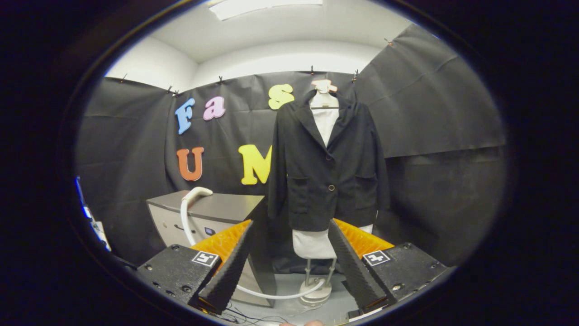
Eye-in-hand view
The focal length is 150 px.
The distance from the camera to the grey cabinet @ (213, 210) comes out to 0.41 metres.
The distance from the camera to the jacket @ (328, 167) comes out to 0.51 metres.
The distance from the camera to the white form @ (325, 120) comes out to 0.54 metres.
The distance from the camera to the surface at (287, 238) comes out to 0.96 metres.
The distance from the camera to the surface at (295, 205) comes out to 0.51 metres.
